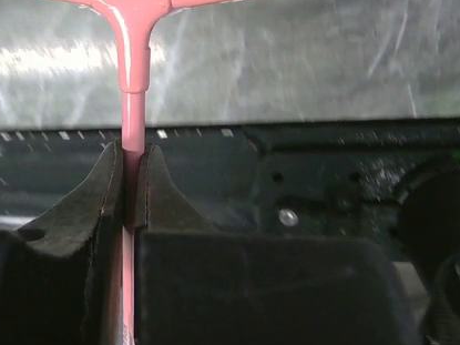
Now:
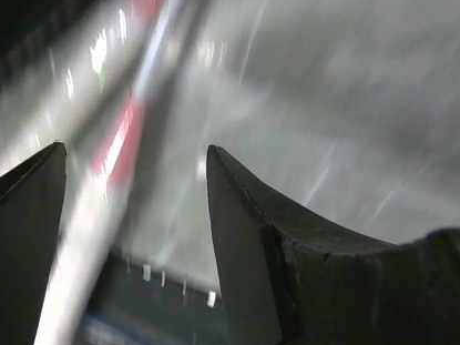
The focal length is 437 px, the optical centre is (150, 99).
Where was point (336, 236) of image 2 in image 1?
on the gripper
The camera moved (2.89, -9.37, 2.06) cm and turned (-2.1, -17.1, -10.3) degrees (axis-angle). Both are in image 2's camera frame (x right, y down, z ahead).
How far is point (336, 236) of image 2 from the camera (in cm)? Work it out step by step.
In image 1: it moves with the camera, so can't triangulate
Depth ≈ 7.2 cm
